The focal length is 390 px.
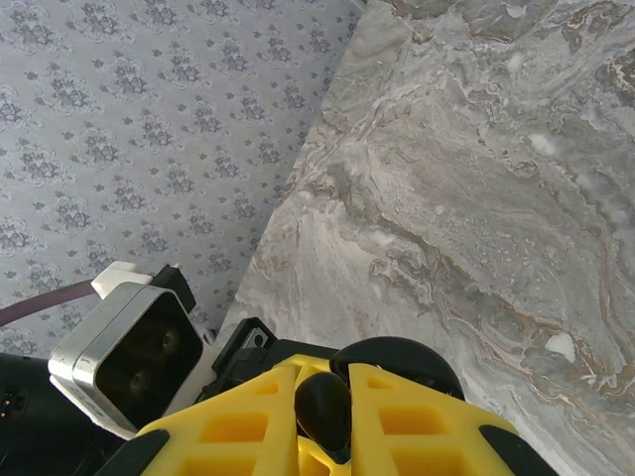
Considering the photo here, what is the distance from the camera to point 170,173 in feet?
2.176

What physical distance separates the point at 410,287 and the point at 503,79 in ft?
0.791

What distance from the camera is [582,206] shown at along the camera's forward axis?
1.008 ft

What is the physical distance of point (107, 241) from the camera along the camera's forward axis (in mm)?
641

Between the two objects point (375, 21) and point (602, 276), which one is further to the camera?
point (375, 21)

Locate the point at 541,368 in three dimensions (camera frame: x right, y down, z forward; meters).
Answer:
(0.170, 0.099, 0.293)

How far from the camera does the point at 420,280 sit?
0.409 metres

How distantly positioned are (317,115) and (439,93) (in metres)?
0.277

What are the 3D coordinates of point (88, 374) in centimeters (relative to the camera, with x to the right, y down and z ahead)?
(-7.1, 4.2, 11.9)

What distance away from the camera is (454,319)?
36.3 cm

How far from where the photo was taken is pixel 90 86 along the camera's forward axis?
57.2cm

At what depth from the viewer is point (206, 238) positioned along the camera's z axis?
72.9 centimetres

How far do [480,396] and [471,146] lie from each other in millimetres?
249

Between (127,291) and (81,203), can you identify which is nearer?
(127,291)

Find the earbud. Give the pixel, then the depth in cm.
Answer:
(322, 405), 8.7 cm

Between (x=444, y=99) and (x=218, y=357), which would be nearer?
(x=218, y=357)

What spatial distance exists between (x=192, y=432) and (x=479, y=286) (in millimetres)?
336

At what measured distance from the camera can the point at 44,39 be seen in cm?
53.1
